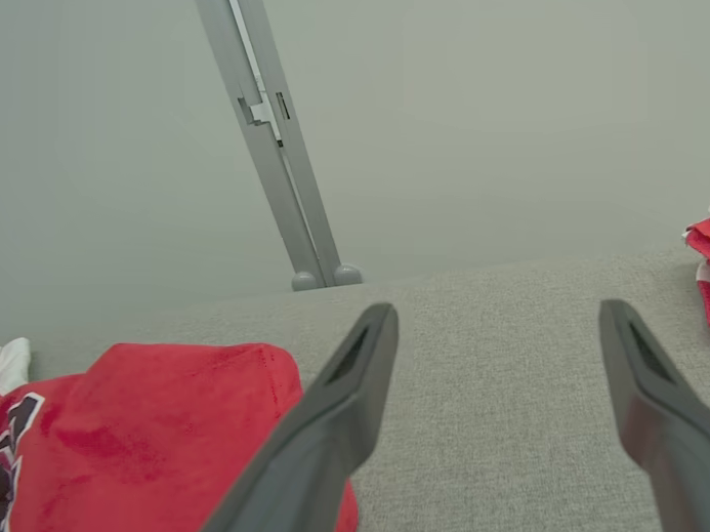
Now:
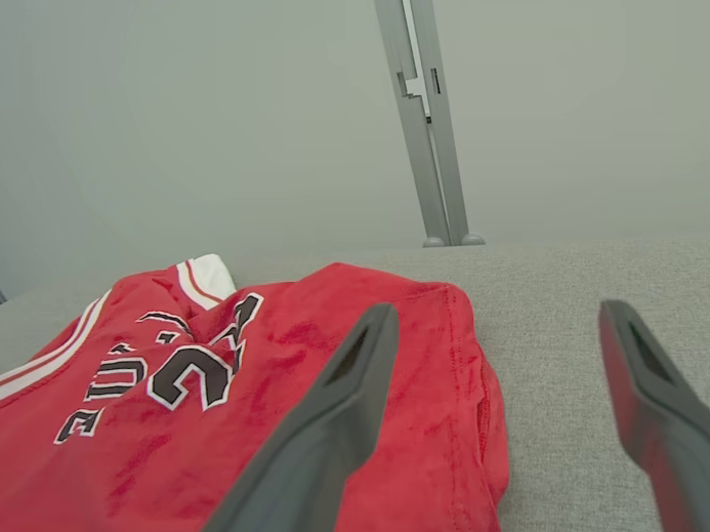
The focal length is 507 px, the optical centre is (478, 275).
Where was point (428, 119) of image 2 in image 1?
[279, 143]
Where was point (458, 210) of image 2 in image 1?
[326, 240]
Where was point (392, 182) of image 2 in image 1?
[248, 216]
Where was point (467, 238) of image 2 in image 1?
[339, 270]
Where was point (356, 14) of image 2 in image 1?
[183, 35]
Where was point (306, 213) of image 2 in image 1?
[151, 257]
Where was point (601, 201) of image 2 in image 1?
[475, 221]
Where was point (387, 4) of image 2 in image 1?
[218, 23]
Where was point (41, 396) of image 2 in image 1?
out of view
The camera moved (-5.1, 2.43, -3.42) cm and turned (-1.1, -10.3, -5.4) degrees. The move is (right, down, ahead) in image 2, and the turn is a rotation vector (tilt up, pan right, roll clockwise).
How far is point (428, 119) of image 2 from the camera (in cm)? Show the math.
In image 1: (279, 143)
Lens distortion: small
Corrected for the turn = (279, 143) rotated by (1.1, 10.3, 5.4) degrees = (390, 126)
Disparity in x = 390 - 428 = -38 px
Pixels from centre = 390 - 478 = -88 px
Depth = (focal length * move right - pixels from centre * move ahead) / disparity = (507 * (-5.1) - (-88) * (-3.42)) / (-38) = (-2585.7 - 300.96) / (-38) = -2886.66 / (-38) = 76.0 cm
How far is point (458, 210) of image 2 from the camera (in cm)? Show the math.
In image 1: (326, 240)
Lens distortion: small
Corrected for the turn = (326, 240) rotated by (1.1, 10.3, 5.4) degrees = (425, 222)
Disparity in x = 425 - 458 = -33 px
Pixels from centre = 425 - 478 = -53 px
Depth = (focal length * move right - pixels from centre * move ahead) / disparity = (507 * (-5.1) - (-53) * (-3.42)) / (-33) = (-2585.7 - 181.26) / (-33) = -2766.96 / (-33) = 83.8 cm
